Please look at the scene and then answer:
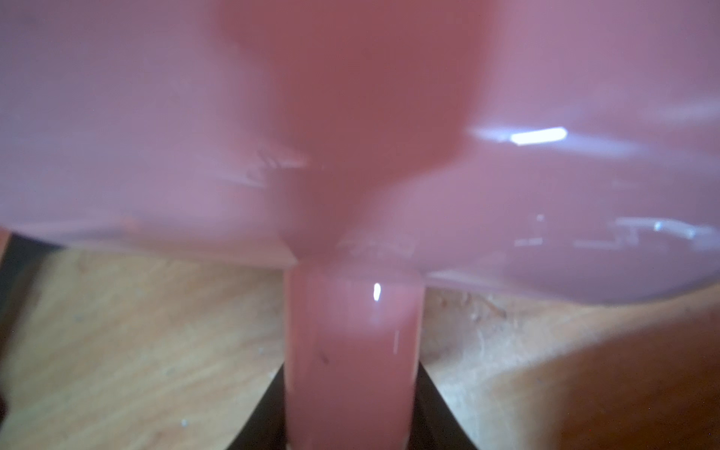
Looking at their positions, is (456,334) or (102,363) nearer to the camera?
(456,334)

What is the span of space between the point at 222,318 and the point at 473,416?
108mm

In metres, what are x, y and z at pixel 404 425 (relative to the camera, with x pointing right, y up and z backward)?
(0.011, -0.041, -0.053)

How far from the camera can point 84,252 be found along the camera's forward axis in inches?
4.45

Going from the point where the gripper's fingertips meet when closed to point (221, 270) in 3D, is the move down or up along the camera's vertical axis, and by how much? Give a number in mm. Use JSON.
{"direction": "up", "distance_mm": 31}

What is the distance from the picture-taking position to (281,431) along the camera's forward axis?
0.070m

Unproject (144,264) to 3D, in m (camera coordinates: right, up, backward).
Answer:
(-0.091, -0.018, -0.110)

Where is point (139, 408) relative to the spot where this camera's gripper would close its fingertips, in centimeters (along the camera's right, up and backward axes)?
(-9.9, -3.1, -2.1)

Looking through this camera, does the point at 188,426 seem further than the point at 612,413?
Yes

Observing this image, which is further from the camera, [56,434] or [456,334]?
[56,434]

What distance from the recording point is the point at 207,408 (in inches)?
4.39

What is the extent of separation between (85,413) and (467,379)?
0.175 m

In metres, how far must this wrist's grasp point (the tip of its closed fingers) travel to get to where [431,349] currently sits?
0.030

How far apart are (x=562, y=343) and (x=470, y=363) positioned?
0.108 ft

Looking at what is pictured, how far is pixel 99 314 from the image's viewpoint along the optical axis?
11.5 cm

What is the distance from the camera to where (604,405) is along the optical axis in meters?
0.092

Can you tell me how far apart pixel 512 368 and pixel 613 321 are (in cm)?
3.8

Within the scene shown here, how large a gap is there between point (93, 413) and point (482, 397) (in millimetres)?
176

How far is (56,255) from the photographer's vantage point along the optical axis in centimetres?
11.5

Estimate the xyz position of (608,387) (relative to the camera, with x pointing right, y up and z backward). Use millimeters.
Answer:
(93, -57, -91)

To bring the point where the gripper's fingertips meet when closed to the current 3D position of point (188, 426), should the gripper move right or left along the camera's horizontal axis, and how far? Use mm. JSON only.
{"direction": "left", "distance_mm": 75}

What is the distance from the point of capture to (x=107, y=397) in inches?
4.64

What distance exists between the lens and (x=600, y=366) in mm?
91

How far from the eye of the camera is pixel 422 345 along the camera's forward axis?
0.321ft

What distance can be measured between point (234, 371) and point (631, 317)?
0.501 ft
